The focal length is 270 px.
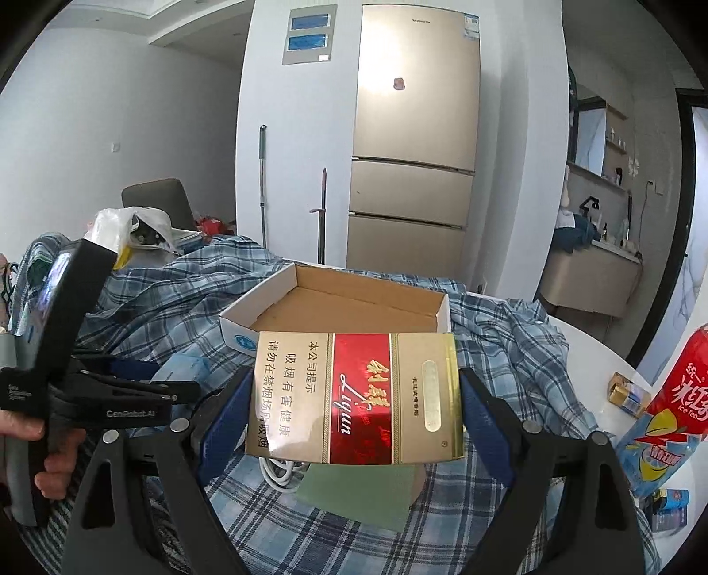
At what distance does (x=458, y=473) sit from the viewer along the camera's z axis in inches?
6.80

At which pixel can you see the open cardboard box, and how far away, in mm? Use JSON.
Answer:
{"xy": [283, 294], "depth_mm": 402}

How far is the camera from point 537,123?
84.9 cm

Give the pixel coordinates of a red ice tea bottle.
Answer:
[664, 407]

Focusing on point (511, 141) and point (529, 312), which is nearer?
point (529, 312)

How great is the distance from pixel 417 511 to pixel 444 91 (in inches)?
49.32

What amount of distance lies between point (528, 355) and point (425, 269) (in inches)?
38.33

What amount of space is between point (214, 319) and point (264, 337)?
0.895 feet

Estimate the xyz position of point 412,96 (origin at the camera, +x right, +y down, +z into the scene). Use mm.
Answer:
(244, -815, 877)

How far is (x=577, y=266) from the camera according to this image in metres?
1.064

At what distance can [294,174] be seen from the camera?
5.249 feet

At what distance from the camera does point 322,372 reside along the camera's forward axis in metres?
0.107

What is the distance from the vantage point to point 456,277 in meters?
1.193

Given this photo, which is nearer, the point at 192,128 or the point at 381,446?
the point at 381,446

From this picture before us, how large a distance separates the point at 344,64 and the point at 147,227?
4.966ft

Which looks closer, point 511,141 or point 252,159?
point 511,141

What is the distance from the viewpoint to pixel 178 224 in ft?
3.079

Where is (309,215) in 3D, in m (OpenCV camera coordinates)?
(-0.281, -0.519, 1.707)

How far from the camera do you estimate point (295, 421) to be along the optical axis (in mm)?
96
